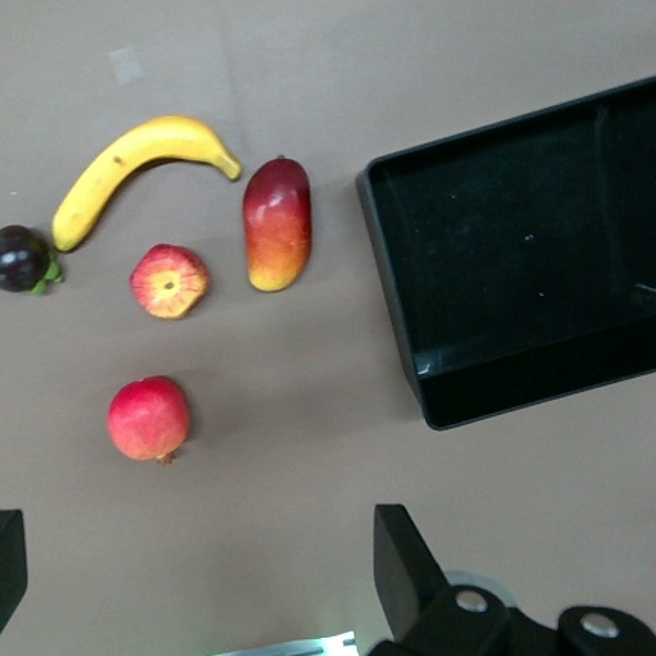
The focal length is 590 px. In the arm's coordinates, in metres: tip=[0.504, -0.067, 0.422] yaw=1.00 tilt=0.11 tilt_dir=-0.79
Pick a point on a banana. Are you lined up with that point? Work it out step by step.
Banana: pixel (170, 136)
Where the gripper would land: (240, 274)
Error right in the image ≈ -0.060 m
Error up in the image ≈ 0.133 m
Image right, in the arm's axes = (cos(yaw), sin(yaw)) = (cos(1.00), sin(1.00)) = (0.540, 0.841)
Image up, in the arm's axes = (-sin(yaw), cos(yaw)) = (-0.841, 0.540)
Move = error right * image right + error up * image up = -0.060 * (0.540, 0.841) + 0.133 * (-0.841, 0.540) = (-0.144, 0.021) m
Goal = tip + move = (0.504, -0.067) + (-0.144, 0.021) = (0.360, -0.046) m
Distance to move = sqrt((-0.144)^2 + 0.021^2) = 0.146 m
Lined up (within 0.02 m)? 0.146 >= 0.02, so no
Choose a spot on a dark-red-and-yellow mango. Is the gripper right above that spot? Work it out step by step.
Dark-red-and-yellow mango: pixel (278, 189)
Where the gripper would land: (240, 274)
Error right in the image ≈ 0.036 m
Error up in the image ≈ 0.083 m
Image right, in the arm's axes = (cos(yaw), sin(yaw)) = (cos(1.00), sin(1.00)) = (0.540, 0.841)
Image up, in the arm's axes = (-sin(yaw), cos(yaw)) = (-0.841, 0.540)
Move = error right * image right + error up * image up = 0.036 * (0.540, 0.841) + 0.083 * (-0.841, 0.540) = (-0.050, 0.075) m
Goal = tip + move = (0.504, -0.067) + (-0.050, 0.075) = (0.454, 0.008) m
Distance to move = sqrt((-0.050)^2 + 0.075^2) = 0.090 m
Lined up (within 0.02 m)? 0.090 >= 0.02, so no
